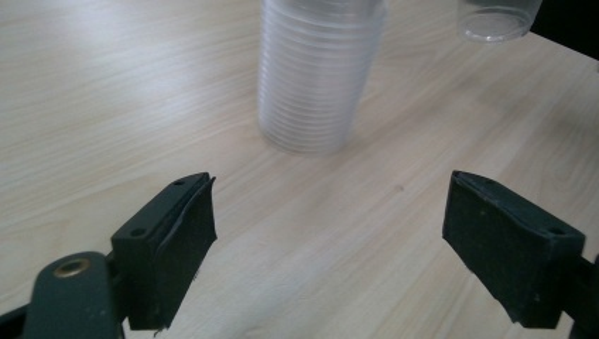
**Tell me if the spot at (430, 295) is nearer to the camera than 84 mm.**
no

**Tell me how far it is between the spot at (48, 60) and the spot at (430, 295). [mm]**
329

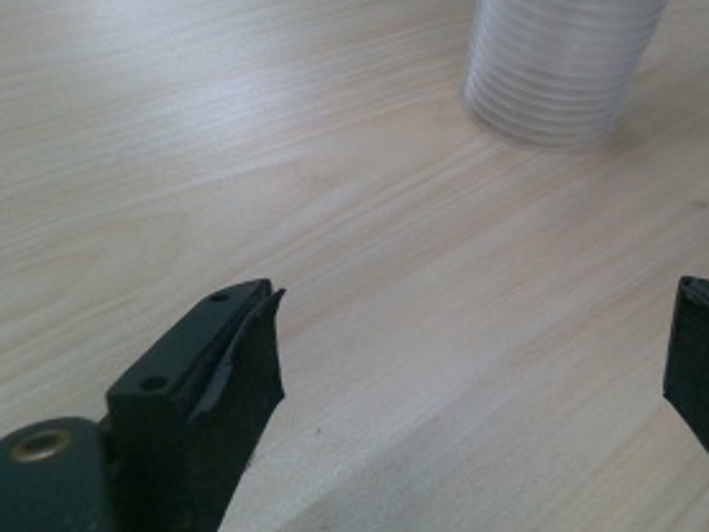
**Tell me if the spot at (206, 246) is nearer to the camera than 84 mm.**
no

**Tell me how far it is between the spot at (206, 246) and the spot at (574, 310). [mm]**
125

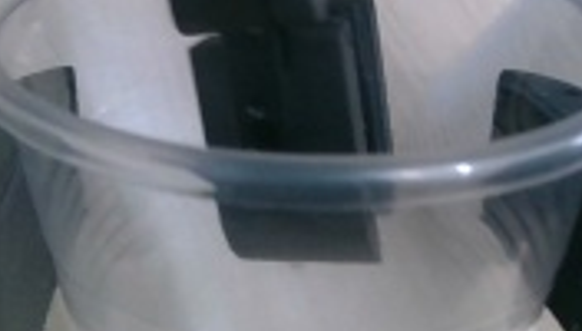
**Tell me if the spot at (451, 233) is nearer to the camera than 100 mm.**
yes

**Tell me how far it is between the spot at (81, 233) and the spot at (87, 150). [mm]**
12

